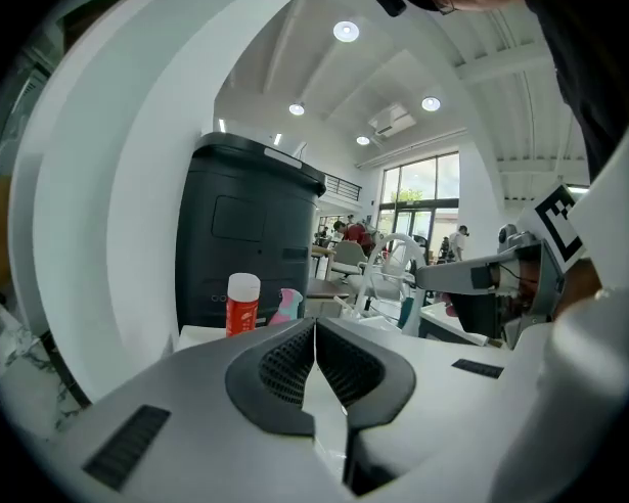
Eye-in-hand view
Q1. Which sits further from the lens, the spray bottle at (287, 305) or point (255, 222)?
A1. Point (255, 222).

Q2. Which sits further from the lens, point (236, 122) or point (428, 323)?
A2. Point (236, 122).

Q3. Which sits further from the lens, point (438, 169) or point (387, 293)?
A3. Point (438, 169).

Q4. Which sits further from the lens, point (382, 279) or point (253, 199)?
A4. Point (382, 279).

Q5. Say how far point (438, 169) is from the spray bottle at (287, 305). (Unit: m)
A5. 6.221 m.

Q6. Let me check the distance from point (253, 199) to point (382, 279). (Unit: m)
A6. 1.403 m.

